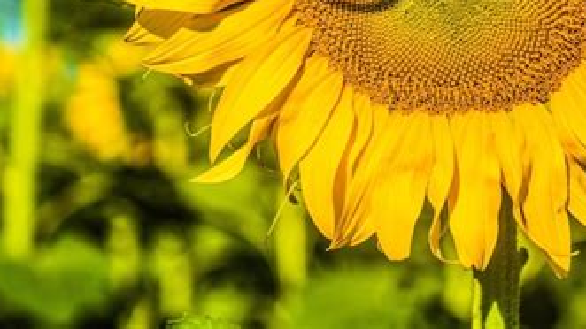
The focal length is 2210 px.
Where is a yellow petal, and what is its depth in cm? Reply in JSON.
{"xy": [546, 186], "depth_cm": 83.9}
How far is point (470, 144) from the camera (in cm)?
86.0
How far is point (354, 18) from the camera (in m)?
0.878
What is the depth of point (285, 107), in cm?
86.9
